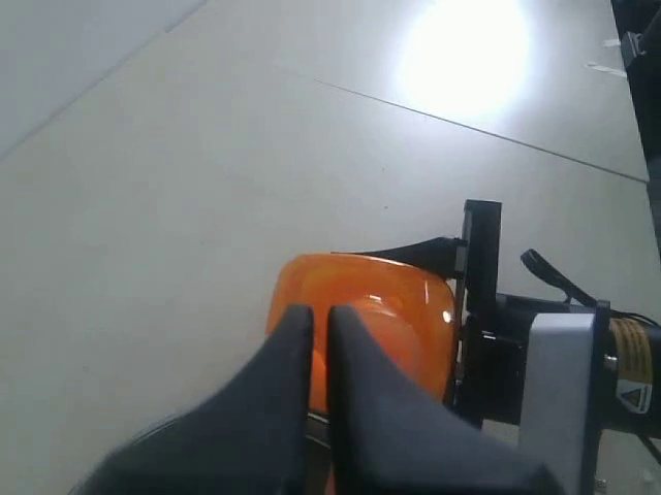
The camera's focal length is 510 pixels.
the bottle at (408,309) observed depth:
9.8 inches
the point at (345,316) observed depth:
4.3 inches
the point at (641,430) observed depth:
9.8 inches
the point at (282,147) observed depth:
24.7 inches
